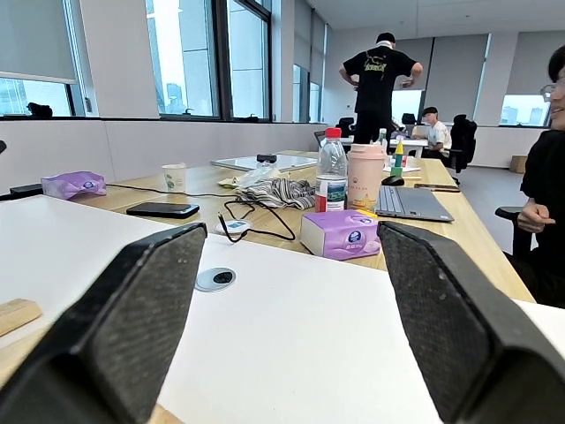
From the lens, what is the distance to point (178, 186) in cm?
90.8

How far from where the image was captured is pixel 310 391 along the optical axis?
231 mm

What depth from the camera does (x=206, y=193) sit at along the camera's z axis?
2.870ft

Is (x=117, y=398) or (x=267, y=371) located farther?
(x=267, y=371)

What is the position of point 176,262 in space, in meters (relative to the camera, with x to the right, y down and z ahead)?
(-0.032, 0.012, 0.077)

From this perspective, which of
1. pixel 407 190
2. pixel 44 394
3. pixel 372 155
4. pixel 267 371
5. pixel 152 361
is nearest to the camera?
pixel 44 394

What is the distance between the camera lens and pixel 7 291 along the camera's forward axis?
352mm

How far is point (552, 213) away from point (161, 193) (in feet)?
4.143

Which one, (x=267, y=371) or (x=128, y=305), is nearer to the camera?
(x=128, y=305)

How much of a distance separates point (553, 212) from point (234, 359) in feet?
3.580

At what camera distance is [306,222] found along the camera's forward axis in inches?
19.93

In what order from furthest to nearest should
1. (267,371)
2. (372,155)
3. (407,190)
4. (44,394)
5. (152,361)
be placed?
(407,190) → (372,155) → (267,371) → (152,361) → (44,394)

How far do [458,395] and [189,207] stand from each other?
28.01 inches

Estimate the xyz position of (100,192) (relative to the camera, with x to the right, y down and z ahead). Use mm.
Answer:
(-586, -93, 841)

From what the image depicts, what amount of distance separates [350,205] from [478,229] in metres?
0.347

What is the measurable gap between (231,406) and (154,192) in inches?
31.80

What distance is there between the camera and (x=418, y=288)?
0.073 m

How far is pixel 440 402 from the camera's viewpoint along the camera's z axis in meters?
0.065

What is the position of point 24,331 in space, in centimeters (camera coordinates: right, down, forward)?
(-28.6, 11.9, 28.7)

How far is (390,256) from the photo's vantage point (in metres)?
0.092

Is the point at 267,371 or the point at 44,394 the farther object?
the point at 267,371

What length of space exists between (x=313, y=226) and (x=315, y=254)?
0.166ft

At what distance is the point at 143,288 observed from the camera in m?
0.063
